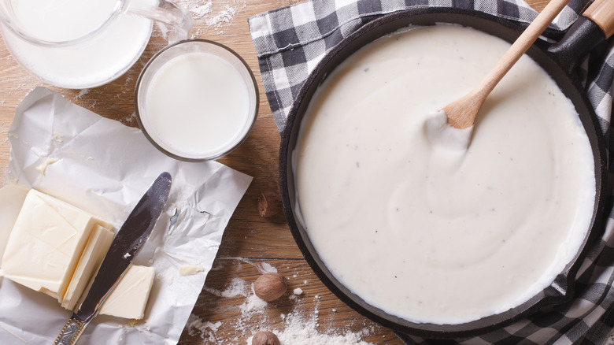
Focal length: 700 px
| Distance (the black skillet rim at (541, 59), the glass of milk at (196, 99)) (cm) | 23 |
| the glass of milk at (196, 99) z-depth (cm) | 48 |
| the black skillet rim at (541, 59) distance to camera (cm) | 45 |
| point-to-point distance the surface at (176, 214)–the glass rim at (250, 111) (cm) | 9 |
